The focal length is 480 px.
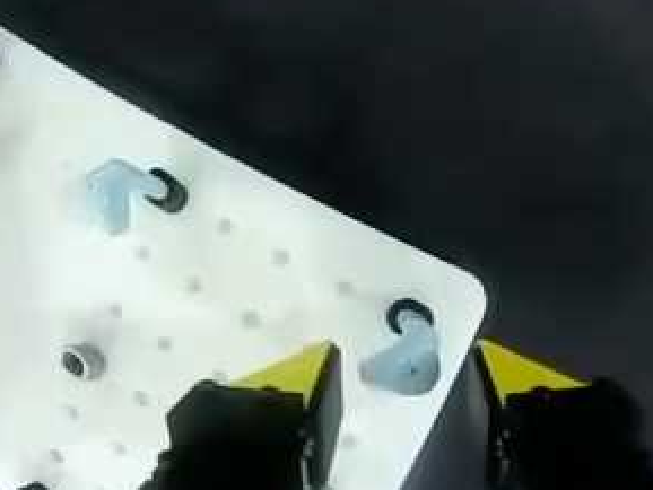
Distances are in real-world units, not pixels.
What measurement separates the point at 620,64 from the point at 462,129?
2.94 inches

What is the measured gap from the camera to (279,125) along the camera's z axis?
15.3 centimetres

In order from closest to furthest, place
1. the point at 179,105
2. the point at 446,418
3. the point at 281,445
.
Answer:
1. the point at 281,445
2. the point at 446,418
3. the point at 179,105

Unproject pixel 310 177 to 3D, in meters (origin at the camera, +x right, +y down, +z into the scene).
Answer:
(-0.005, -0.021, 0.149)

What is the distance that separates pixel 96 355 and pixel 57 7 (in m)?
0.145

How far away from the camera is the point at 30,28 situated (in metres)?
0.168

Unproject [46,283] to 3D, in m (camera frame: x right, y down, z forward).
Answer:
(-0.097, 0.016, 0.145)

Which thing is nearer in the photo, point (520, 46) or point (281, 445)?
point (281, 445)

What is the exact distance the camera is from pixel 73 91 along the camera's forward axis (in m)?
0.156

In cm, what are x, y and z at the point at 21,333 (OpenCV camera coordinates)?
(-10.9, 3.4, 14.3)

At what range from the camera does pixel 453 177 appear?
0.146 meters

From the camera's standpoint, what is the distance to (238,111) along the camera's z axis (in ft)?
0.506

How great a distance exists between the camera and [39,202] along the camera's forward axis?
14.9 cm

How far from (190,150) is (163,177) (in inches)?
0.65

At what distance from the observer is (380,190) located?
0.483 ft

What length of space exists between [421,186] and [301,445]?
93 mm

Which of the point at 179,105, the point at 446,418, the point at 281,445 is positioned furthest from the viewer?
the point at 179,105

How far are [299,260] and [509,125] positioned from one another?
82mm

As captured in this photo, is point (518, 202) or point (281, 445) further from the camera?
point (518, 202)

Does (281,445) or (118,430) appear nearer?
(281,445)

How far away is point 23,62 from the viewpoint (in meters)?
0.160

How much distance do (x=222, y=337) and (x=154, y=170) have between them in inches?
2.05

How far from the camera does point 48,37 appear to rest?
0.166 m
